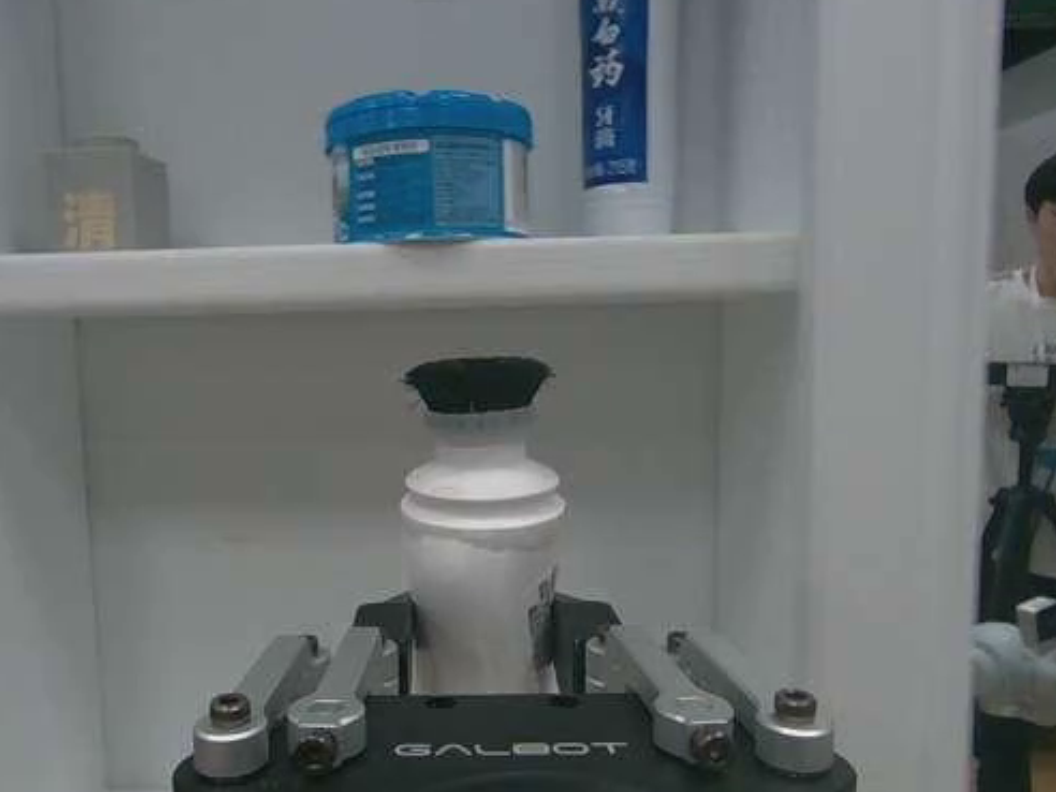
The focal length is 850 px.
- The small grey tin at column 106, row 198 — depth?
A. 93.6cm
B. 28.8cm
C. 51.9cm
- B. 28.8cm
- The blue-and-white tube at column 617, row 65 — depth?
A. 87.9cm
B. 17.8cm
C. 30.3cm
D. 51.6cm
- C. 30.3cm
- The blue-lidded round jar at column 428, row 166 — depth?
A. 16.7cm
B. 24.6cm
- B. 24.6cm
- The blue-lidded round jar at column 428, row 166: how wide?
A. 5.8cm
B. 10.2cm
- A. 5.8cm
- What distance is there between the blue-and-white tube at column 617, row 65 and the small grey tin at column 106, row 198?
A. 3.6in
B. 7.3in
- B. 7.3in
